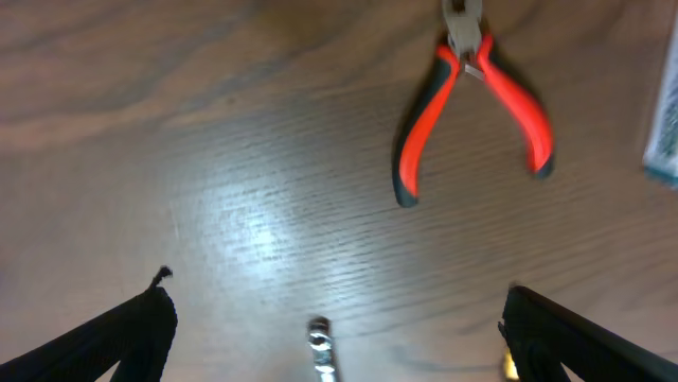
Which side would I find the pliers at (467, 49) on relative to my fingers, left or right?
Right, as far as I can tell.
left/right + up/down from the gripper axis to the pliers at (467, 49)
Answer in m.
Shift 0.058 m to the right and 0.065 m up.
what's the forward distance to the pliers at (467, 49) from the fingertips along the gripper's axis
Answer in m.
0.094 m along the approach axis.
